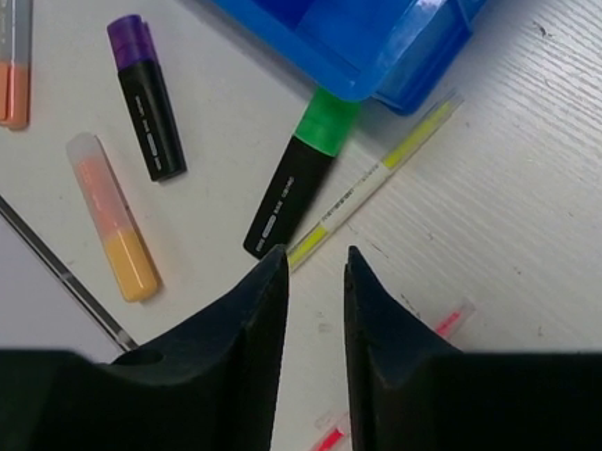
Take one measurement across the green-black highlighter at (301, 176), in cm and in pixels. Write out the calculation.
Physical size: about 2.5 cm
Endpoints: (279, 166), (320, 186)
Size in the image = sqrt((320 - 279)^2 + (186 - 166)^2) = 46 px
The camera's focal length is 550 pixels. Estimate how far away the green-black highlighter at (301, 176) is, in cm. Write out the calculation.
Distance from the camera = focal length * physical size / size in the image = 550 * 2.5 / 46 = 29.9 cm
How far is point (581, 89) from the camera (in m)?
0.257
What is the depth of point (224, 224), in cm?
33.1
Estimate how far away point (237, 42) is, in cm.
32.6
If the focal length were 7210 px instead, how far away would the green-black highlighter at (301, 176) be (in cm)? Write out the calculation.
Distance from the camera = focal length * physical size / size in the image = 7210 * 2.5 / 46 = 391.8 cm
